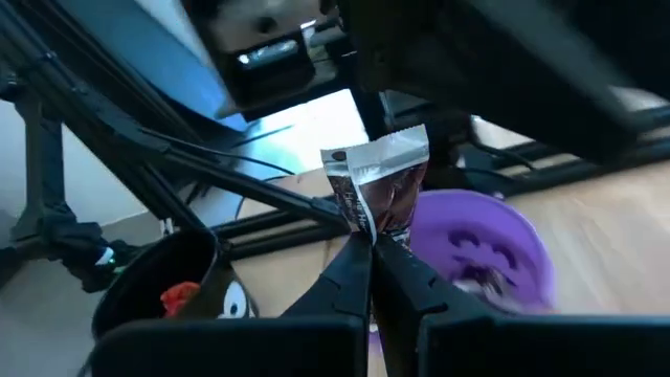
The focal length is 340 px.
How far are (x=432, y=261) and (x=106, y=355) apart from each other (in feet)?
1.038

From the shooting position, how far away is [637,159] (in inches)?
14.58

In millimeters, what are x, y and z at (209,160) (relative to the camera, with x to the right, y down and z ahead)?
(-166, -36, 425)

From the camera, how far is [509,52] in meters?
0.077

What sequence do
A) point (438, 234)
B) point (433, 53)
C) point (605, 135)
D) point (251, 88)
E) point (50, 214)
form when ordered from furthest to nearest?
point (50, 214) > point (438, 234) > point (251, 88) > point (433, 53) > point (605, 135)

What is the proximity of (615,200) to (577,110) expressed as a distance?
0.368 metres

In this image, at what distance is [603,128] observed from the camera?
2.73 inches

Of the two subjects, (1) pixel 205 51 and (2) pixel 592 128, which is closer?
(2) pixel 592 128

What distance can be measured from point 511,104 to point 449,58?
0.071 ft

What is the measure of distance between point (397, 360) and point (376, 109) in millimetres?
839

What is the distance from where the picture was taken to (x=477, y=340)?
4.0 cm

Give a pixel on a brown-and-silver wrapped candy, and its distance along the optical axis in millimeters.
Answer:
[379,189], 100 millimeters

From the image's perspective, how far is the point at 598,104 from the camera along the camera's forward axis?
68mm

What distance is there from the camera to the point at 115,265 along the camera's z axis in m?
0.603

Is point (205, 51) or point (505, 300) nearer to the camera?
point (205, 51)

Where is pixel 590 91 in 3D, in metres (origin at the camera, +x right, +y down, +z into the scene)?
(0.050, -0.020, 0.068)

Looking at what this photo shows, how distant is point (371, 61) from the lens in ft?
0.355

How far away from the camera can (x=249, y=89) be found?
0.414ft
